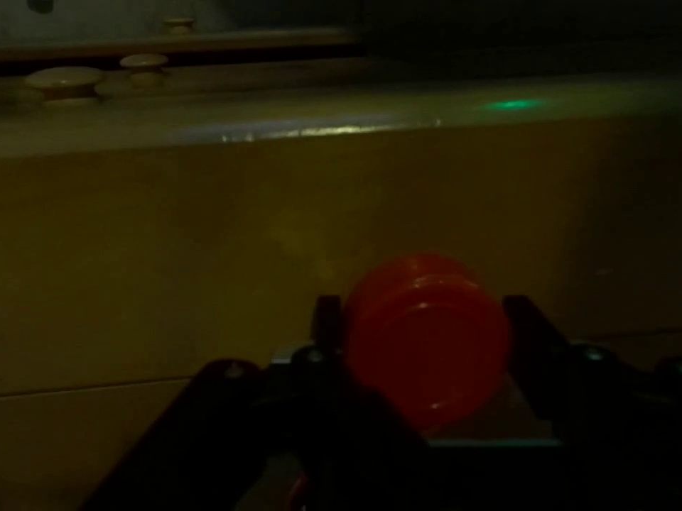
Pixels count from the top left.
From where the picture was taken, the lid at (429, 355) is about 155 millimeters away.
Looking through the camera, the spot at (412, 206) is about 159 millimeters away.
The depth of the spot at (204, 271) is 160 millimeters.
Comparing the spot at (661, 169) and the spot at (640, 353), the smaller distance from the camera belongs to the spot at (661, 169).
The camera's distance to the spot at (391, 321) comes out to 151 millimeters.
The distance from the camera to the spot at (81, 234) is 150 millimeters.
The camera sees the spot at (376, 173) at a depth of 153 millimeters.
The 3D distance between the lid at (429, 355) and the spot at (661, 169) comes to 92 millimeters.
